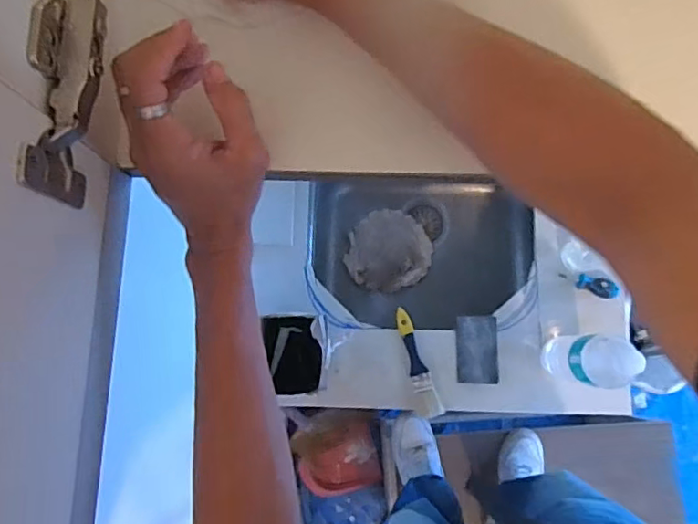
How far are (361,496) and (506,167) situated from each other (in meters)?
1.64

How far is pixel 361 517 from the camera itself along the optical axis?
1.75m

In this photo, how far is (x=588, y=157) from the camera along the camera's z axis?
30.1 centimetres

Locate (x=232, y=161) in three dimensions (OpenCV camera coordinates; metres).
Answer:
(-0.070, -0.061, 0.335)

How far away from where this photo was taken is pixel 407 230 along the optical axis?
3.867 ft

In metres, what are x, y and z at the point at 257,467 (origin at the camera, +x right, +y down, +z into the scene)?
(-0.062, 0.139, 0.376)

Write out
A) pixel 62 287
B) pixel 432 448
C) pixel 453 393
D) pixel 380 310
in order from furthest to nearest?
pixel 432 448, pixel 380 310, pixel 453 393, pixel 62 287

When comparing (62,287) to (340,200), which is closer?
(62,287)

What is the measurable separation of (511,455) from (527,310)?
0.53 meters

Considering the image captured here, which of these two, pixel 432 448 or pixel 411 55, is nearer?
pixel 411 55

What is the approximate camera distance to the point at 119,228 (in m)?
0.39

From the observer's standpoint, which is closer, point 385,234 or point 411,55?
point 411,55

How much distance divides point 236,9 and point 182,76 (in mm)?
75

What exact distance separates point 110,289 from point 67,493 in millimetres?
127

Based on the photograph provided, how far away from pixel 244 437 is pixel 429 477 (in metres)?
0.96

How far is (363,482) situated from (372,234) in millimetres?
952

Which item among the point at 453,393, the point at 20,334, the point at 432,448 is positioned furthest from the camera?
the point at 432,448

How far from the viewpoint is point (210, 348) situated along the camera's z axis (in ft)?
1.27

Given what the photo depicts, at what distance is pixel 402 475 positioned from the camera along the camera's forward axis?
4.324 ft

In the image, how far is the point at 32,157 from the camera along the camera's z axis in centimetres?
27.9

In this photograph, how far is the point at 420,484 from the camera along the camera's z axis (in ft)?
3.99

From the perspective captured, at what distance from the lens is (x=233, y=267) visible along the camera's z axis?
37.4cm

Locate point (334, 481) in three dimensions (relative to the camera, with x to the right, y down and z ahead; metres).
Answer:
(-0.046, 0.688, 1.747)
